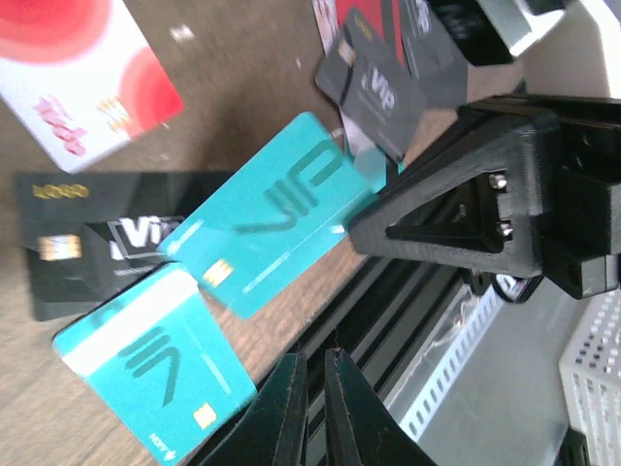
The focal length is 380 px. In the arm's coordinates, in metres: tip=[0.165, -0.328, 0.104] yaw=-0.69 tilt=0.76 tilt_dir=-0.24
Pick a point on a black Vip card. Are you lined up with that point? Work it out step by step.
Black Vip card: at (361, 75)
Where the gripper would land, going straight down: (177, 295)
Error right in the picture: about 0.116 m
Error up in the picture: about 0.113 m
Picture right, in the arm's axes = (cos(yaw), sin(yaw)) = (cos(-0.69), sin(-0.69)) = (0.771, -0.637)
Picture up, in the arm's axes = (-sin(yaw), cos(yaw)) = (0.637, 0.771)
Move = error right * picture right + error up * picture up = 0.116 * (0.771, -0.637) + 0.113 * (0.637, 0.771) = (0.161, 0.013) m
New position = tip + move = (0.165, -0.328) + (0.161, 0.013) = (0.326, -0.315) m
Distance to move = sqrt(0.161^2 + 0.013^2) = 0.162 m
Lined up (within 0.02 m)? 0.162 >= 0.02, so no
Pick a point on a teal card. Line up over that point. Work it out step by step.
Teal card: at (153, 353)
Where the gripper would land, going straight down: (177, 295)
Error right in the picture: about -0.011 m
Error up in the picture: about -0.025 m
Picture right, in the arm's axes = (cos(yaw), sin(yaw)) = (cos(-0.69), sin(-0.69)) = (0.771, -0.637)
Picture up, in the arm's axes = (-sin(yaw), cos(yaw)) = (0.637, 0.771)
Move = error right * picture right + error up * picture up = -0.011 * (0.771, -0.637) + (-0.025) * (0.637, 0.771) = (-0.024, -0.012) m
New position = tip + move = (0.165, -0.328) + (-0.024, -0.012) = (0.141, -0.340) m
Distance to move = sqrt((-0.024)^2 + (-0.012)^2) = 0.027 m
Already lined up (within 0.02 m)? 0.027 >= 0.02, so no
